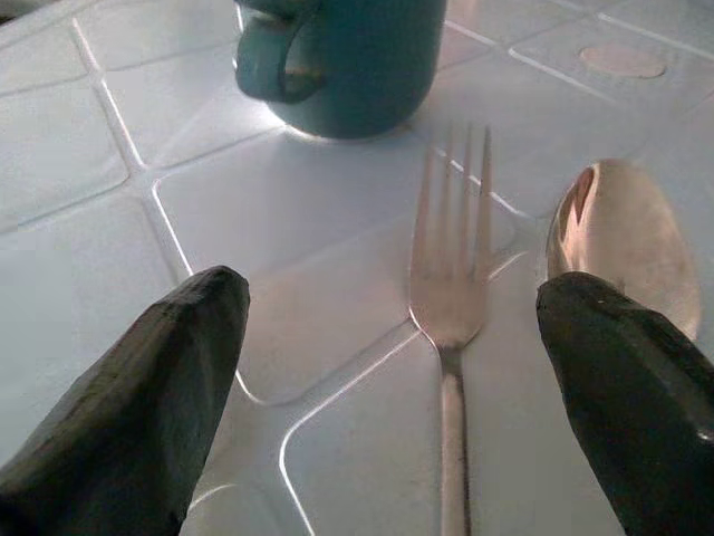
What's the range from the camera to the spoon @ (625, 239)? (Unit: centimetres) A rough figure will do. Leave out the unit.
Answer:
12
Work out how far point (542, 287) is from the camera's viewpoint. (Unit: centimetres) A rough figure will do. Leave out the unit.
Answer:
10
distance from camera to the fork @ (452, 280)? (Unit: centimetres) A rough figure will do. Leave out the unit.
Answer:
13
